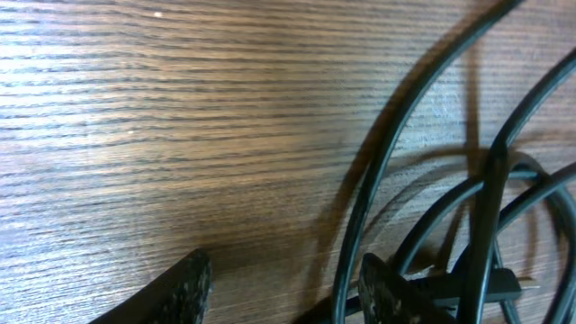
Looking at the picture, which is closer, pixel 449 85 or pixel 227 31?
pixel 227 31

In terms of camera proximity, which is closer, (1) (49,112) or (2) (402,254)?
(1) (49,112)

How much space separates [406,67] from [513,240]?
0.107 m

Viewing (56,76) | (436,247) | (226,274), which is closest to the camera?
(56,76)

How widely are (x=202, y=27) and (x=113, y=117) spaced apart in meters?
0.036

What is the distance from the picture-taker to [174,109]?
0.087m

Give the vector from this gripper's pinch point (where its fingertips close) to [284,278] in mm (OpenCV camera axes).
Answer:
(-1, 10, 15)

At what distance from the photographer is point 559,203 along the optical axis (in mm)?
138

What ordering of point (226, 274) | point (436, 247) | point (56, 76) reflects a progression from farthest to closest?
point (436, 247)
point (226, 274)
point (56, 76)

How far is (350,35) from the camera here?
9.6 cm

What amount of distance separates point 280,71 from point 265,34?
0.039 feet

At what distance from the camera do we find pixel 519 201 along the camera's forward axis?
0.116 m

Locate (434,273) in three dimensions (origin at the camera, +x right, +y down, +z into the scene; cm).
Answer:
(6.6, 5.0, 13.2)

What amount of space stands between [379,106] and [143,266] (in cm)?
9.7

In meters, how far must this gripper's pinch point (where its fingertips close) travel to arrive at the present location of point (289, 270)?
0.017

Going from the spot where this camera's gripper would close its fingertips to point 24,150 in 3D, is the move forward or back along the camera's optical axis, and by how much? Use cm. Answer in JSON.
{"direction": "back", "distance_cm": 1.7}

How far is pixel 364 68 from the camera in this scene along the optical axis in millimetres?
100

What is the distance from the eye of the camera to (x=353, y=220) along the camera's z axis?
0.360 ft

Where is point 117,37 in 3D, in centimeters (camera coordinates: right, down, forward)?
(-4.7, -3.4, 7.8)

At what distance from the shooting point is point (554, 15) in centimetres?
11.8

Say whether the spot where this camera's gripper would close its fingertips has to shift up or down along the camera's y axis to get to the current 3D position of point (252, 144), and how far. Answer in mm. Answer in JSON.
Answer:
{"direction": "up", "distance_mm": 40}

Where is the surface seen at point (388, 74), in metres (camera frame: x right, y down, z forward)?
(0.035, -0.031, 0.103)

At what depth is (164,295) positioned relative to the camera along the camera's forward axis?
6.3 centimetres

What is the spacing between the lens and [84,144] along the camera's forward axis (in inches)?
3.22

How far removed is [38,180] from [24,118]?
17 millimetres

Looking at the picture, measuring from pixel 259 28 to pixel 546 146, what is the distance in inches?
5.54

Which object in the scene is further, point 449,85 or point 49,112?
point 449,85
